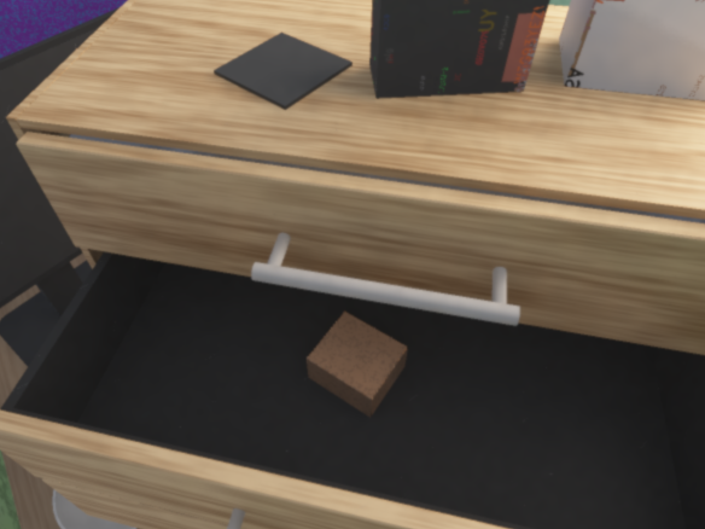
Operator: camera to the box near (x=356, y=362) distance pls
Robot: ~0.417 m
Operator: Distance of the tile near (x=283, y=69) from the lens?
Robot: ~0.347 m
Operator: the camera and the spot at pixel (x=24, y=335) more than 0.4 m apart?
Robot: yes
